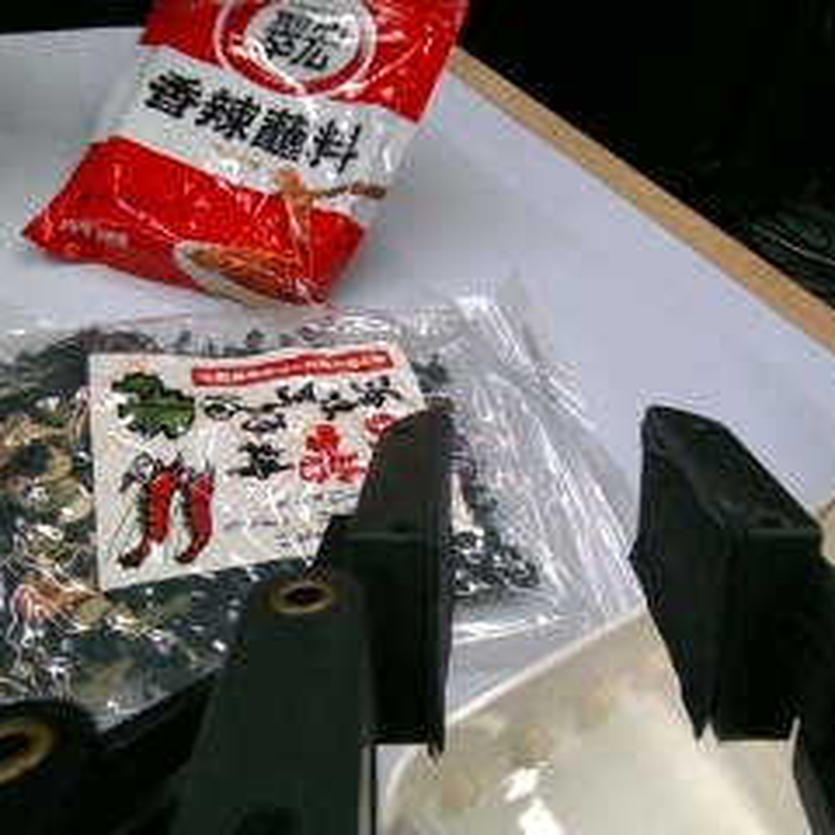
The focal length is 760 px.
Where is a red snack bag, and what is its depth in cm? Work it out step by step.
Pixel: (220, 200)
Edge pixels: (136, 63), (385, 194)
Apparent span = √((385 - 136)² + (194 - 63)²) = 281 px
Actual span ≈ 13.8 cm
Depth = focal length · actual span / apparent span = 760 · 13.8 / 281 = 37.3 cm
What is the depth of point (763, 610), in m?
0.075
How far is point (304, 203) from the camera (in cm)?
35.1
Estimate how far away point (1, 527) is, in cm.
22.8
